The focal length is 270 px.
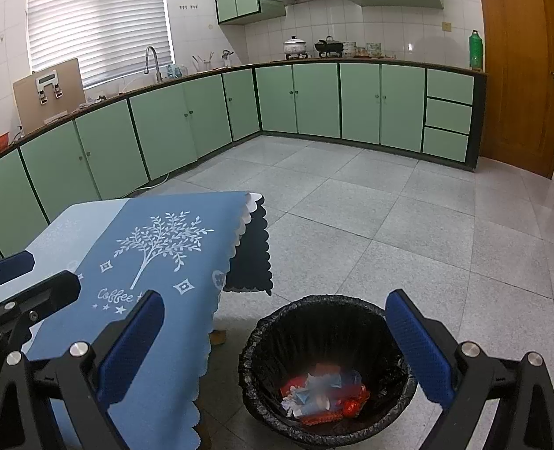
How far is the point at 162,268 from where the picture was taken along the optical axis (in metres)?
0.406

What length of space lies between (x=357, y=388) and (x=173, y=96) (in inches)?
82.64

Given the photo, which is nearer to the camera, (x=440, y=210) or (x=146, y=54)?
(x=440, y=210)

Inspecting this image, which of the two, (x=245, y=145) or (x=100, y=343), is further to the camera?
(x=245, y=145)

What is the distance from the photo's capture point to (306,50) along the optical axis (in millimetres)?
2306

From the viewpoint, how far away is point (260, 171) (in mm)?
1925

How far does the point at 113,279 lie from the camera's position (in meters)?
0.391

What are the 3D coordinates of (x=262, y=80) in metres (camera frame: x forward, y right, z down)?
(2.349, -0.136, -1.395)

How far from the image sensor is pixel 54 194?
130.3 centimetres

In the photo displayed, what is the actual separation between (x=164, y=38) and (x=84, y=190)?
1.638 meters

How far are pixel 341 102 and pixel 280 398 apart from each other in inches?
82.74

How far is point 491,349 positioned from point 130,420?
97.4 centimetres

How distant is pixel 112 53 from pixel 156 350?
96.85 inches

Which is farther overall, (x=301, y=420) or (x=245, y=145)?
(x=245, y=145)

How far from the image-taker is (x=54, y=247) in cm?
48.4

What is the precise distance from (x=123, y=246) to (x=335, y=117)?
2.073m

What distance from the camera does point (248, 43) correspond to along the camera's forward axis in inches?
107.07

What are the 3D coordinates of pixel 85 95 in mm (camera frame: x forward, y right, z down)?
(1502, -1460, -975)

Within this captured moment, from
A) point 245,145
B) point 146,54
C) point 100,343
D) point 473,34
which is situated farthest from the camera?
point 245,145

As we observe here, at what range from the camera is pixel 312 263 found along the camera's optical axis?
1.095m

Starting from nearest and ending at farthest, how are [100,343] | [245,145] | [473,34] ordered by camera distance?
[100,343]
[473,34]
[245,145]

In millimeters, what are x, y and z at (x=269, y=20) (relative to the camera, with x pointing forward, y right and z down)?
(2398, -82, -2288)

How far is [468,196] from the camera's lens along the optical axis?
1358 mm
